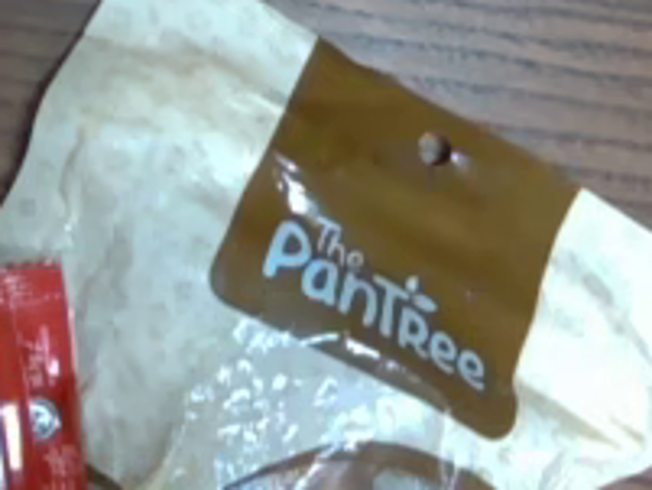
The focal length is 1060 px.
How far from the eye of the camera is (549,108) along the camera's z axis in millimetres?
243

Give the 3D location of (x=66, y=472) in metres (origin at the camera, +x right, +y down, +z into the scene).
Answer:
(-0.049, 0.043, 0.197)

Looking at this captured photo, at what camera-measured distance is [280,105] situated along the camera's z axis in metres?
0.217

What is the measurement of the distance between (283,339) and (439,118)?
0.210 ft

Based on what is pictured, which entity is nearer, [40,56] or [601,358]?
[40,56]

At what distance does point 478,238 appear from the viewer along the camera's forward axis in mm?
230

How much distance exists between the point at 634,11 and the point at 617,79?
0.016 m

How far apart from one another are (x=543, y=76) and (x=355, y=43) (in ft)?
0.145

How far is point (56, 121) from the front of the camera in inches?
7.95

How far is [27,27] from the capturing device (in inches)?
8.42

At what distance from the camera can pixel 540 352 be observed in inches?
9.05

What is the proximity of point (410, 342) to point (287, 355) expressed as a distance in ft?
0.083

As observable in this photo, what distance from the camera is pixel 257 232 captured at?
204mm

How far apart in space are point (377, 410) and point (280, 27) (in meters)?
0.082

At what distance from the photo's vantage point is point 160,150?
0.202m

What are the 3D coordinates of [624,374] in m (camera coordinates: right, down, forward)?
(0.064, 0.028, 0.238)

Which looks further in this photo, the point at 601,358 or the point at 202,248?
the point at 601,358

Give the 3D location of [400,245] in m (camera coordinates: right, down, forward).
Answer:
(0.015, 0.000, 0.219)

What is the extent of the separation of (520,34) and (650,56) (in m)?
0.032

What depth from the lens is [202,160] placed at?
204mm
